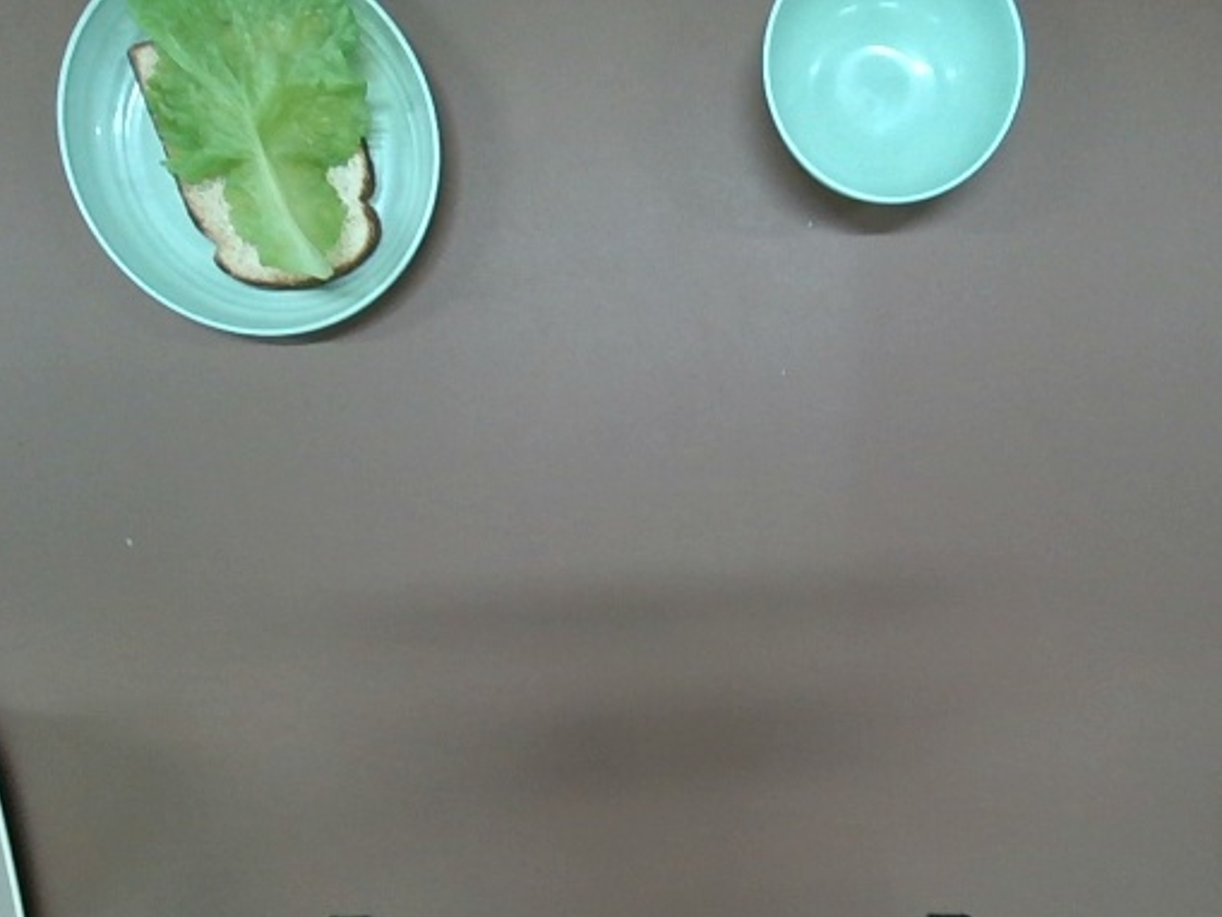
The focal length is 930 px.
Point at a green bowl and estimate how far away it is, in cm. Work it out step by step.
Position in the image: (891, 92)
Endpoints: (767, 100), (1019, 100)
Size in the image = 1019 - 767 = 252 px
True size ≈ 13.1 cm
Distance = focal length * true size / size in the image = 930 * 13.1 / 252 = 48.3 cm
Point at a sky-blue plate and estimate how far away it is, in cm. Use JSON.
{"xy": [114, 159], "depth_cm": 50.7}
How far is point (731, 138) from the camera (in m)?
0.52
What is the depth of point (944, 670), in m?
0.59
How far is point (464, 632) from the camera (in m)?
0.57
